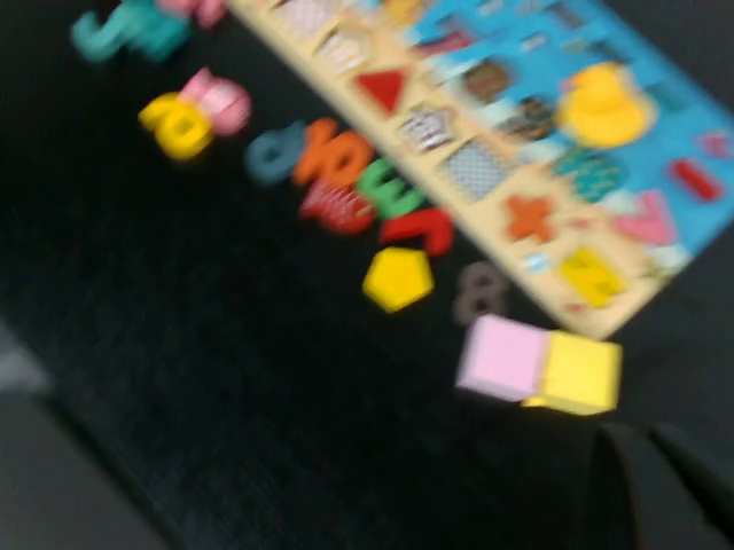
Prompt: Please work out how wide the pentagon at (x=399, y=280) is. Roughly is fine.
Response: Somewhere near 0.04m.

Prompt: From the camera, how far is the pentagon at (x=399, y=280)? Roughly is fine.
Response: About 0.40m.

